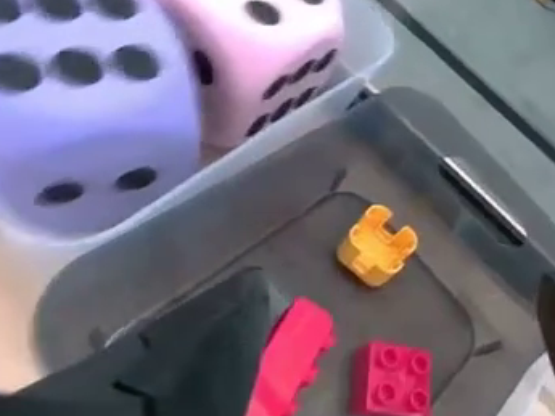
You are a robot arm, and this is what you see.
Operator: I'd like to know which is nearer the camera: the purple die at (58, 87) or the grey bin at (475, 208).
Robot: the purple die
Operator: What's nearer the camera in this picture, the yellow block at (380, 244) or the pink die at (243, 21)?
Robot: the pink die
Operator: Give me the depth of the spot at pixel (438, 45).
Robot: ~1.868 meters
Operator: Need depth of the spot at pixel (497, 387) from the camera.
Robot: ~0.261 meters
